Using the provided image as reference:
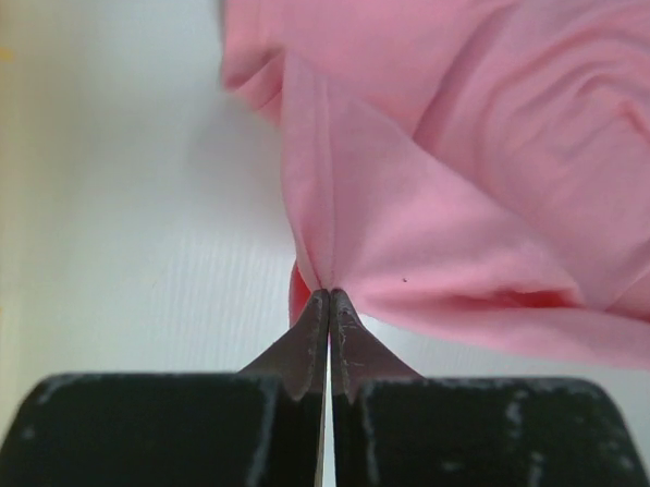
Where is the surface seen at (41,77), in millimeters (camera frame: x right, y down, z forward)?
(-138, -81, 211)

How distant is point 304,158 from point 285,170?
0.011 meters

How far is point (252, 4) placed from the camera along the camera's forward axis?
0.229 meters

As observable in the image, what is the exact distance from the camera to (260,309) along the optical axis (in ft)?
0.865

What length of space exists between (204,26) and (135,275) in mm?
139

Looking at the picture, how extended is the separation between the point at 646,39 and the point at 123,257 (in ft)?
1.248

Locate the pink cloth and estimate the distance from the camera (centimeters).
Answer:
(440, 193), 21.8 centimeters

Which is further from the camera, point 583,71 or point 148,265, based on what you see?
point 583,71

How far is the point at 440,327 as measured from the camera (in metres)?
0.236

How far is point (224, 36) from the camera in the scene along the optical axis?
9.01 inches

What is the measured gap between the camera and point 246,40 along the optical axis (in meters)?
0.232

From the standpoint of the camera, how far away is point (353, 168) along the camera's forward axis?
0.688 feet

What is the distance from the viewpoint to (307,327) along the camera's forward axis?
0.107 m

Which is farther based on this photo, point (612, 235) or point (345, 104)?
point (612, 235)

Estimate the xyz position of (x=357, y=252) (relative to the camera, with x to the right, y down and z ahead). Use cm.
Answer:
(1.6, 0.4, 21.4)

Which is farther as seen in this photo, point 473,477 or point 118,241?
point 118,241

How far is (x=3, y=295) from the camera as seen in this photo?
224 millimetres
